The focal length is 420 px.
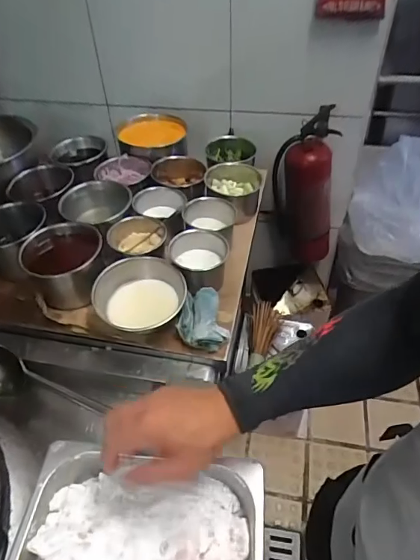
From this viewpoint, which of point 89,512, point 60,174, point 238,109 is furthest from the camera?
point 238,109

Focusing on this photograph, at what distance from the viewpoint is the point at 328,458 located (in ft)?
4.524

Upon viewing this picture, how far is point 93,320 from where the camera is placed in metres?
0.799

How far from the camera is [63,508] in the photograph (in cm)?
48.6

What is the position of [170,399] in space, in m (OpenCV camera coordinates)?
(-0.042, 0.125, 0.435)

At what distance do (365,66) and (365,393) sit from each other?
852 millimetres

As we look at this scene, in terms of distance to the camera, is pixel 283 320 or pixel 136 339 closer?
pixel 136 339

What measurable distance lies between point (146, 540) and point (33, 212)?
0.708m

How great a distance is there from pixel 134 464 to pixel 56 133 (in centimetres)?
128.7

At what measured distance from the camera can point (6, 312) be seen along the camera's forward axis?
0.822m

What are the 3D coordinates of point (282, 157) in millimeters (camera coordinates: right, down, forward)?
(195, -332, 1125)

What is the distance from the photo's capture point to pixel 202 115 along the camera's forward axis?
1.220 meters

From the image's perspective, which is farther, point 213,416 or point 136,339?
point 136,339

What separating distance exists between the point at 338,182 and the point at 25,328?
970 millimetres

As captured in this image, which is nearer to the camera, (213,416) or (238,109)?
(213,416)

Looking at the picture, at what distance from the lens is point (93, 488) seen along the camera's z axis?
0.512 metres

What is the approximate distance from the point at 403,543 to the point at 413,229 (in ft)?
3.363

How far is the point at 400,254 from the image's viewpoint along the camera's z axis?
1.231m

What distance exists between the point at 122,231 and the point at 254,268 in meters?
0.713

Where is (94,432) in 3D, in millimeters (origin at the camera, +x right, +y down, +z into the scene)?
(-205, 271, 740)

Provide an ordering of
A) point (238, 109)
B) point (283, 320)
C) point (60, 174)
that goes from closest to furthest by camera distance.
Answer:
point (60, 174) → point (238, 109) → point (283, 320)

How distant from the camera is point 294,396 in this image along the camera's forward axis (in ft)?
1.456

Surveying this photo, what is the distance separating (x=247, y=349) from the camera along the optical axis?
1287 millimetres
